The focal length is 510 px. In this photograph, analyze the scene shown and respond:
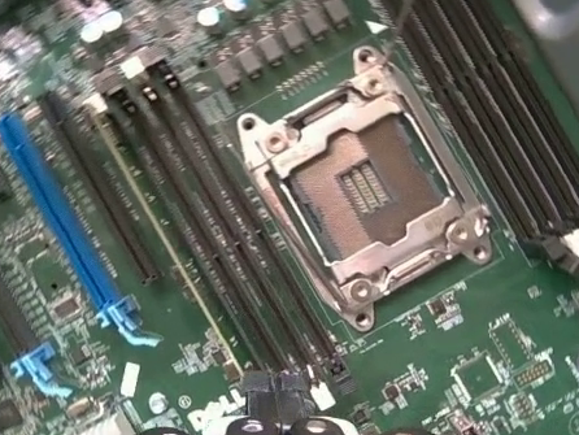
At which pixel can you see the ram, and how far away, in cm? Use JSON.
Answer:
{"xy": [212, 252], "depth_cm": 21.1}

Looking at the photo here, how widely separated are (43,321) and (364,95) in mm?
166

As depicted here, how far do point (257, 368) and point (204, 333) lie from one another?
0.088 ft

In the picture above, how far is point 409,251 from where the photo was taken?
213 millimetres

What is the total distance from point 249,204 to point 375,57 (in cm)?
8.1

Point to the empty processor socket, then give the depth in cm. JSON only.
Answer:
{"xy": [366, 198], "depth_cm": 21.5}

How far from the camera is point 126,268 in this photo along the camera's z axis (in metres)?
0.214

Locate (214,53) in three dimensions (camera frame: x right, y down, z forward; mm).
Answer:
(-32, -69, 214)

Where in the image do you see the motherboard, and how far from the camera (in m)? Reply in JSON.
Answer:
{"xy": [483, 359], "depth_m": 0.219}

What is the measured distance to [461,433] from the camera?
0.717 ft

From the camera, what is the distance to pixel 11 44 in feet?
0.694

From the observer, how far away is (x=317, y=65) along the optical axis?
0.216m

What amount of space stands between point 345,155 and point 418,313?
0.073 metres

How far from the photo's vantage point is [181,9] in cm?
21.4

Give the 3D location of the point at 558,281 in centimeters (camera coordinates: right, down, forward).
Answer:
(11.2, 2.7, 22.1)

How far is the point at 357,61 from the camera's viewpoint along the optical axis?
0.708ft

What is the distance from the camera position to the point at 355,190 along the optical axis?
21.5 cm
